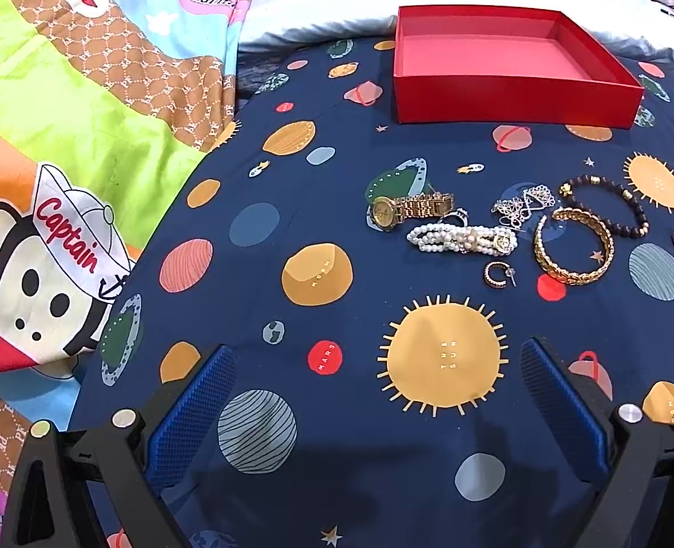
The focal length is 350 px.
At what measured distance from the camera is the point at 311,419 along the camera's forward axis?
17.5 centimetres

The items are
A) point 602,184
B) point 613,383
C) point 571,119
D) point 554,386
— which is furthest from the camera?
point 571,119

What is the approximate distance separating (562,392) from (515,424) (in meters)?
0.088

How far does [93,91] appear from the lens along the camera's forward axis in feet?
0.979

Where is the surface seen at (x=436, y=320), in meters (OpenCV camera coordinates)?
(0.055, 0.027, 0.191)

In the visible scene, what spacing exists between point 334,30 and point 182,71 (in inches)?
9.02

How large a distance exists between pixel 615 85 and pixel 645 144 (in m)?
0.068

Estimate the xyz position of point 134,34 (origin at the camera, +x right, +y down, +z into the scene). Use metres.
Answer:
(-0.301, -0.323, 0.351)

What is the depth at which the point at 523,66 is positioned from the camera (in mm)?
322

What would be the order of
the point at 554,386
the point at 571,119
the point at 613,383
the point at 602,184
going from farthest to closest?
the point at 571,119
the point at 602,184
the point at 613,383
the point at 554,386

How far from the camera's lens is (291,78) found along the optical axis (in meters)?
0.402

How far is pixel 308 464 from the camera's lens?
0.529 feet

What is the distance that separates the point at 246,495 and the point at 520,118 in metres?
0.348

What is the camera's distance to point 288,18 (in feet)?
1.462

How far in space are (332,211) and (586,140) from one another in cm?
23.3

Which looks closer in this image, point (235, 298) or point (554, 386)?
point (554, 386)

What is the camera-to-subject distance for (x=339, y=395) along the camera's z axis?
0.179m

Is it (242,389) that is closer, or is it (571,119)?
(242,389)

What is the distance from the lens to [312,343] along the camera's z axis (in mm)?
199

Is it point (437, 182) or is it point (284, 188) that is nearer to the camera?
point (437, 182)

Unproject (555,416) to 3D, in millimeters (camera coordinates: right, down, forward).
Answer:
(61, 43, 81)

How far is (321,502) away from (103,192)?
33.1cm

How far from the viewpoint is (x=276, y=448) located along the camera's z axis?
0.553ft
